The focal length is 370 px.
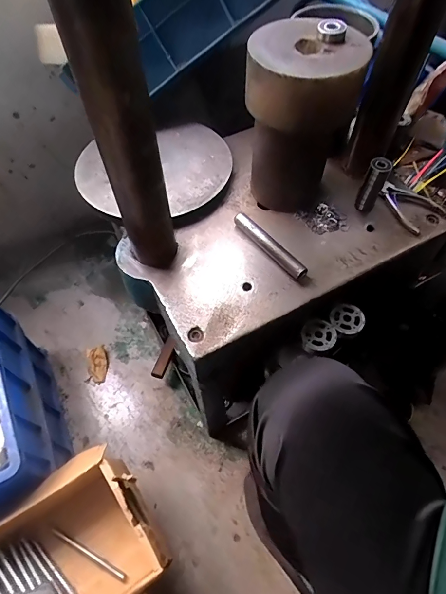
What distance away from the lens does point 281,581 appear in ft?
2.285

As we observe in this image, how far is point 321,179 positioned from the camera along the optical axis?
587 millimetres

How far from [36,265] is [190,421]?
65.1 centimetres

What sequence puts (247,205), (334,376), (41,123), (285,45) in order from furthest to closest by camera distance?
(41,123)
(247,205)
(285,45)
(334,376)

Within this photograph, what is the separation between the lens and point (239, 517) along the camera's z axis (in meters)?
0.752

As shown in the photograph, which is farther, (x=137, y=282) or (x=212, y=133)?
(x=212, y=133)

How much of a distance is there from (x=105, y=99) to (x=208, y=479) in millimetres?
723

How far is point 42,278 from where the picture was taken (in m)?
1.073

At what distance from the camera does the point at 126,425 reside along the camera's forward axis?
851 mm

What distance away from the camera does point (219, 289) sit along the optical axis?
0.520 metres

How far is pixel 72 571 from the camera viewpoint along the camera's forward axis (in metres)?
0.612

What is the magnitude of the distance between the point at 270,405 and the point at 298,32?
0.447 m

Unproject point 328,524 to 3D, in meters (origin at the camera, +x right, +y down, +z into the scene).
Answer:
(0.114, 0.246, 0.399)

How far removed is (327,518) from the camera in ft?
1.315

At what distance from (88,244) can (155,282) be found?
2.247 ft

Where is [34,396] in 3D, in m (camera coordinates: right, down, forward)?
(-0.375, 0.199, 0.736)

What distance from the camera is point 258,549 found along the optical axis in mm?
727

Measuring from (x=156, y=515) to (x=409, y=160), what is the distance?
36.24 inches

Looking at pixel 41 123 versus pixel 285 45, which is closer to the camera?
pixel 285 45

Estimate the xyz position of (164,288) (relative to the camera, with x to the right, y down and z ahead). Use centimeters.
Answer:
(-8.3, -1.3, 52.4)

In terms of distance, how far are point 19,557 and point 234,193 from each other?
2.298 ft

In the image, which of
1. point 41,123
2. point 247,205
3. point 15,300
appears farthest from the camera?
point 15,300

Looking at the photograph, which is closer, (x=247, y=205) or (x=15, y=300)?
(x=247, y=205)
